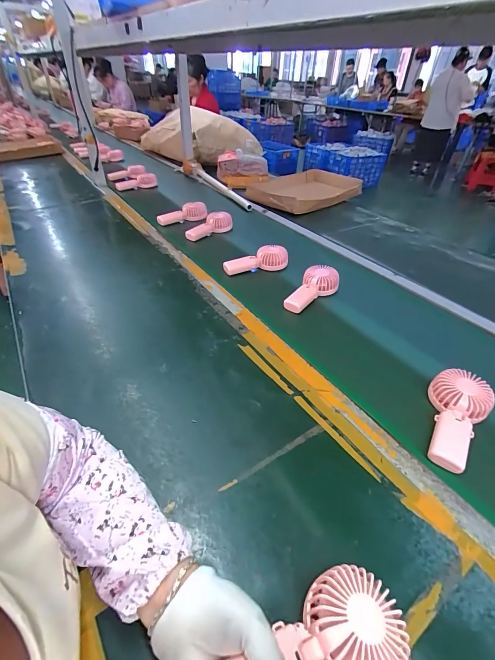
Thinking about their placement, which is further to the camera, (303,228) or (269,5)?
(303,228)

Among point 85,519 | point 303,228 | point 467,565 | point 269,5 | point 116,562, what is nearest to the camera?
point 116,562

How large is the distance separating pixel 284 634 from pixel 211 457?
20.7 centimetres

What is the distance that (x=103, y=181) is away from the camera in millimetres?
1353

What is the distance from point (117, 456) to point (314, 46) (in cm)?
106.7

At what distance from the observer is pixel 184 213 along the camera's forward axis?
3.551 feet

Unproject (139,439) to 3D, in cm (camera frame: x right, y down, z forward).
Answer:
(-15.6, 15.8, 45.4)

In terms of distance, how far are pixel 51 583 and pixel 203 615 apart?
121mm

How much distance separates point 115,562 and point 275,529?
18.3 cm

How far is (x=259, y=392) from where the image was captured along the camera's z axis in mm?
527

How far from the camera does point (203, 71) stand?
85.95 inches

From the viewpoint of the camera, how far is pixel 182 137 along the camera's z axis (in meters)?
1.50

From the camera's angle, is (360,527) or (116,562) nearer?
(116,562)

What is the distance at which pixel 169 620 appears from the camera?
25.4 centimetres

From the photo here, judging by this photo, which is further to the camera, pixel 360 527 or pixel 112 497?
pixel 360 527

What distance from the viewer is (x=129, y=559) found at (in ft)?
0.93

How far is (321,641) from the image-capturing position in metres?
0.27

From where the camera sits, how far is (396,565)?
1.145 feet

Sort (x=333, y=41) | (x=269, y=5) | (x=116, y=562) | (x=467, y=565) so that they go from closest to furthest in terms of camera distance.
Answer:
(x=116, y=562) → (x=467, y=565) → (x=269, y=5) → (x=333, y=41)

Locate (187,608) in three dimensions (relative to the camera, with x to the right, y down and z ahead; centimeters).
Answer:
(-5.0, 23.0, 25.9)

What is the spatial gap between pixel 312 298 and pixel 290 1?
494 millimetres

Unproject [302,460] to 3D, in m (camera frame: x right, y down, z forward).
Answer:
(0.076, 0.183, 0.437)

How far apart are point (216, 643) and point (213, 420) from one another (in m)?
0.26
